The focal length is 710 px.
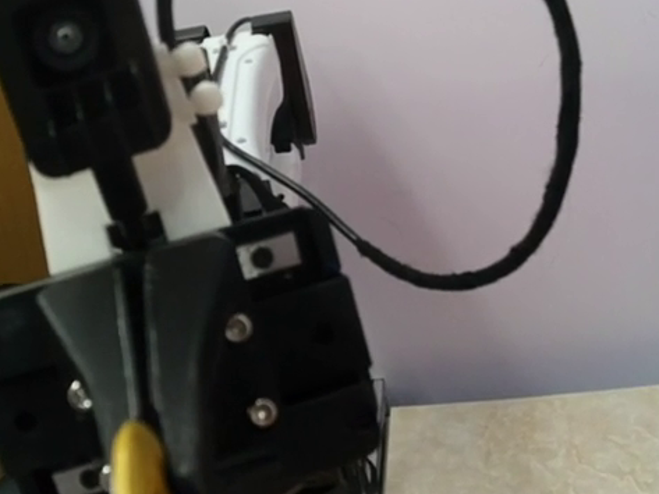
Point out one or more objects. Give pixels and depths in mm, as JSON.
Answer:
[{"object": "brooch", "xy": [140, 493], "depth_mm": 89}]

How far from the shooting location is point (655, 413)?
25.40 inches

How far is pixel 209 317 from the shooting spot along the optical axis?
0.443 ft

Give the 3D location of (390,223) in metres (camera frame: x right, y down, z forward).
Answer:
(0.060, -0.023, 0.698)

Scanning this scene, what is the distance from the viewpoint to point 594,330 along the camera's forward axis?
0.724 m

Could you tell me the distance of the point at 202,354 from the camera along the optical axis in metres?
0.126

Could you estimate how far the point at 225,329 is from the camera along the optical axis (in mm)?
142

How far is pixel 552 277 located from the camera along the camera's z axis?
705 mm

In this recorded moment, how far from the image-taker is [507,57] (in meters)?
0.613

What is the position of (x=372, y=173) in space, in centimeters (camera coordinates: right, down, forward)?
(4.1, -7.1, 67.7)

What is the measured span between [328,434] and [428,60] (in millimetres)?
504

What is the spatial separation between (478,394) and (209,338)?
2.259 ft

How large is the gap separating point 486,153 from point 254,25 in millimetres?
274

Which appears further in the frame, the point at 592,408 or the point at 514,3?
the point at 592,408

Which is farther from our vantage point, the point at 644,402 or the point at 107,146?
the point at 644,402

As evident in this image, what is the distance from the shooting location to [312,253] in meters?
0.187

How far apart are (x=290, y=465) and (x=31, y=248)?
1.445 m
